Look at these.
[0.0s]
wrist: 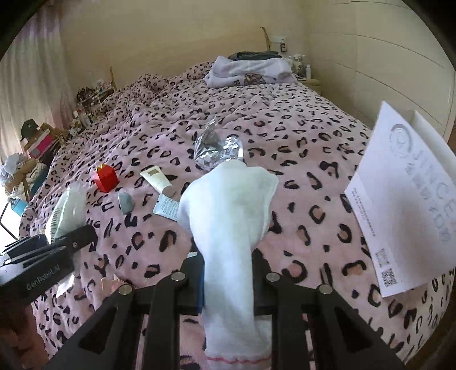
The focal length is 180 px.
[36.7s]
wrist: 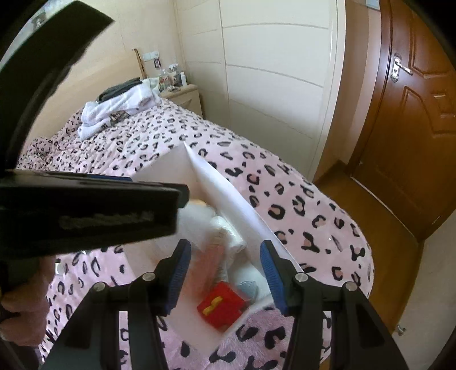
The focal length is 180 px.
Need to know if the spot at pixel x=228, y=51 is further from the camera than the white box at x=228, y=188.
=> yes
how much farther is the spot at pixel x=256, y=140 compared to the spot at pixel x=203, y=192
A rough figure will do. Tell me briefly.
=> 0.98 m farther.
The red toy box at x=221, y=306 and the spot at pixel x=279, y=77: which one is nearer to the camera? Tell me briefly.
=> Should be the red toy box at x=221, y=306.
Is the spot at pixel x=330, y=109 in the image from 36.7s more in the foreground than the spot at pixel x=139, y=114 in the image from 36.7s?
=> yes
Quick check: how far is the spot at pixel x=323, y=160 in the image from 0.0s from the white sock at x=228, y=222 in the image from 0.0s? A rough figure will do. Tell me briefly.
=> The distance is about 0.30 m.
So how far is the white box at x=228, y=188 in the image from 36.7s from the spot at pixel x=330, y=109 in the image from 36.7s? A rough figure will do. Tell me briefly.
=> It comes to 0.75 m.
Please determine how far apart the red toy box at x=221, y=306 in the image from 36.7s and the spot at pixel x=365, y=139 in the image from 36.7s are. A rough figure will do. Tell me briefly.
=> Around 1.27 m, point to point.
